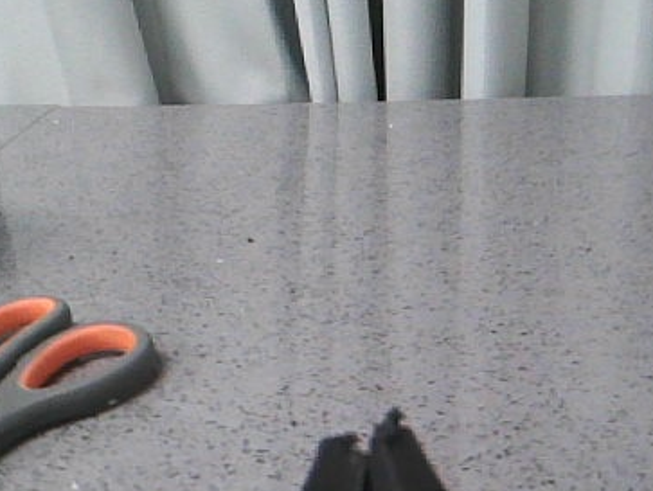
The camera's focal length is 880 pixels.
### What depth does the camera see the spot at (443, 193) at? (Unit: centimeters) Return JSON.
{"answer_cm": 46}

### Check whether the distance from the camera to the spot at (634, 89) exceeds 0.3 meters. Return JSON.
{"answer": true}

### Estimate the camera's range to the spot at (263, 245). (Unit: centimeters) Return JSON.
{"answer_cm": 41}

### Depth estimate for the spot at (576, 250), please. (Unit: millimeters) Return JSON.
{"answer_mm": 386}

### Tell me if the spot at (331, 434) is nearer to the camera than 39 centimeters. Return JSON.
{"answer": true}

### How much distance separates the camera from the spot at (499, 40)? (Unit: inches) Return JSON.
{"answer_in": 25}

